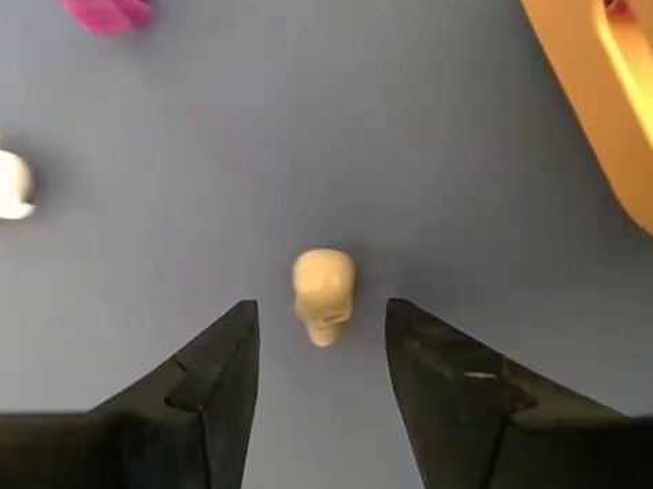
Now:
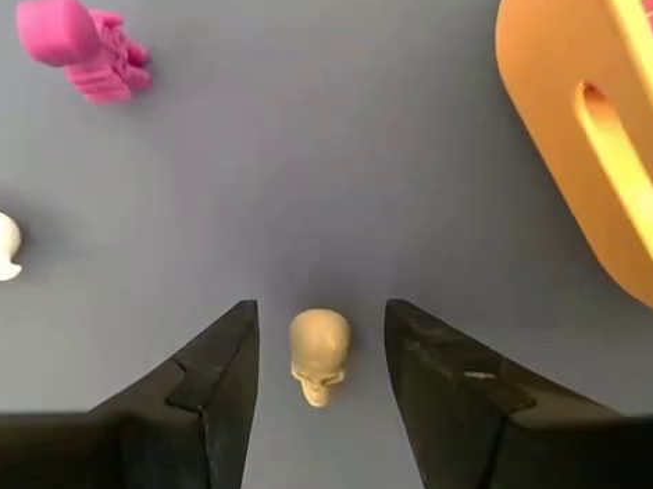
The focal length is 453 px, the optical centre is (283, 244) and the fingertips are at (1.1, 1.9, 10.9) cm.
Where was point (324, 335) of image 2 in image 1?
[329, 275]
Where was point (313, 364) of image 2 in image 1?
[317, 303]
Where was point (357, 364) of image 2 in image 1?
[363, 303]
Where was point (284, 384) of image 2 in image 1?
[287, 325]
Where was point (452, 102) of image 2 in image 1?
[469, 33]
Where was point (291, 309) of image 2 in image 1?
[296, 250]
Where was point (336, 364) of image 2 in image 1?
[342, 303]
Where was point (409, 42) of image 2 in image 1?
out of view
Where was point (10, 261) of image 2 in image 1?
[21, 201]
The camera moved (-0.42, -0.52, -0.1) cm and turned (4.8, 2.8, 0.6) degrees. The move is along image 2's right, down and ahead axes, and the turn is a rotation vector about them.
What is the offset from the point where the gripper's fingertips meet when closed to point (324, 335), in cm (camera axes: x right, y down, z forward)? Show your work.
In image 1: (329, 275)
Lens distortion: small
Without the rotation = (329, 275) rotated by (-4.8, -2.8, -0.6) degrees = (308, 313)
Shift in y = 313 − 335 = -22 px
Pixels from centre = 313 − 244 = 69 px
Depth = (focal length × move down − pixels from centre × move ahead) ÷ shift = (453 × (-0.52) − 69 × (-0.1)) ÷ (-22) = (-235.56 − (-6.9)) ÷ (-22) = -228.66 ÷ (-22) = 10.4 cm
Right of the camera = (x − centre x) × depth ÷ focal length = (324 − 283) × 10.4 ÷ 453 = 0.9 cm
Down from the camera = (y − centre y) × depth ÷ focal length = (335 − 244) × 10.4 ÷ 453 = 2.1 cm
Offset = (right, down, depth) − fingertips = (0.9, 2.1, 10.4) − (1.1, 1.9, 10.9) = (-0.2, 0.2, -0.5) cm
Between the fingers? yes
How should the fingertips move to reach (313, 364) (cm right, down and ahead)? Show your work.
In image 1: (317, 303)
Lens distortion: small
Without the rotation = (317, 303) rotated by (-4.8, -2.8, -0.6) degrees = (296, 342)
Shift in y = 342 − 364 = -22 px
Pixels from centre = 342 − 244 = 98 px
Depth = (focal length × move down − pixels from centre × move ahead) ÷ shift = (453 × (-0.52) − 98 × (-0.1)) ÷ (-22) = (-235.56 − (-9.8)) ÷ (-22) = -225.76 ÷ (-22) = 10.3 cm
Right of the camera = (x − centre x) × depth ÷ focal length = (313 − 283) × 10.3 ÷ 453 = 0.7 cm
Down from the camera = (y − centre y) × depth ÷ focal length = (364 − 244) × 10.3 ÷ 453 = 2.7 cm
Offset = (right, down, depth) − fingertips = (0.7, 2.7, 10.3) − (1.1, 1.9, 10.9) = (-0.4, 0.8, -0.6) cm
Between the fingers? yes
